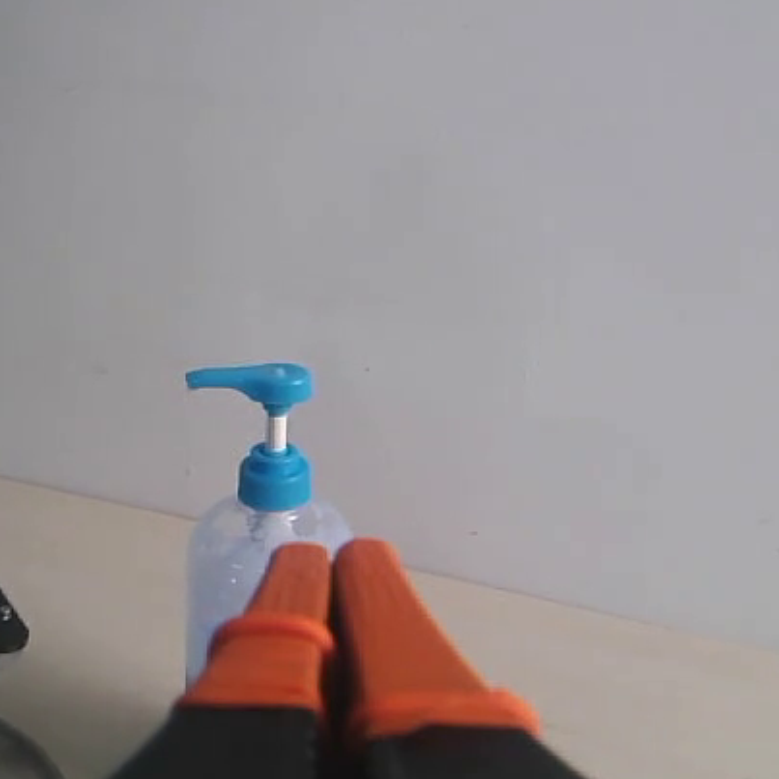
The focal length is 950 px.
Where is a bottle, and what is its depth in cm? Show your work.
Position in the image: (273, 511)
Endpoints: (200, 522), (345, 522)
Apparent span = 345 - 200 = 145 px
True span ≈ 7.4 cm
Depth = focal length * true span / apparent span = 950 * 7.4 / 145 = 48.5 cm
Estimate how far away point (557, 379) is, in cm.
67.4
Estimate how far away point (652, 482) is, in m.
0.677
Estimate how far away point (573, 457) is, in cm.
69.1
